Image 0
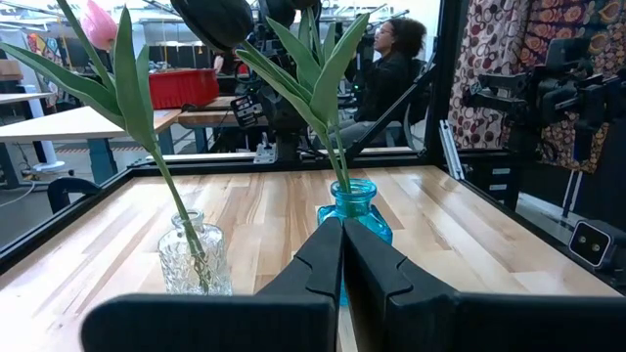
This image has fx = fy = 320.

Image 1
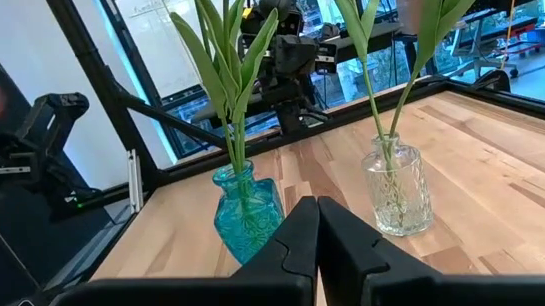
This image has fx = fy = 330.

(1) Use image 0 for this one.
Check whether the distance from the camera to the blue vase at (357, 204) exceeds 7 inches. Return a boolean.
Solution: True
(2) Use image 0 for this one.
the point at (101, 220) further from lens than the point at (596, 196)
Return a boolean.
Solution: False
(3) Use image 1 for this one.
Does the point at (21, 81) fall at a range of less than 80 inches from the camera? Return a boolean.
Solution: False
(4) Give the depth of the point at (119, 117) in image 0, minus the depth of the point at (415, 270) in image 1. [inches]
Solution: 6.2
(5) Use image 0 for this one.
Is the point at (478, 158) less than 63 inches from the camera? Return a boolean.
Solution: True
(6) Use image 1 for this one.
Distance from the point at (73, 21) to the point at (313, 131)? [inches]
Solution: 21.6
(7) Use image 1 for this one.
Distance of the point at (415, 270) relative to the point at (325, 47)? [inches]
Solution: 22.6
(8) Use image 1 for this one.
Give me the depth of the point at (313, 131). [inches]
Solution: 30.1
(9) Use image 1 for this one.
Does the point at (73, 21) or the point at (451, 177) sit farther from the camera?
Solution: point at (73, 21)
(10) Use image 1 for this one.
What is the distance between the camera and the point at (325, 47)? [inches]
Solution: 23.1
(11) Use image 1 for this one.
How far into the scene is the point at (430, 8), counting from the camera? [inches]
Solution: 9.6
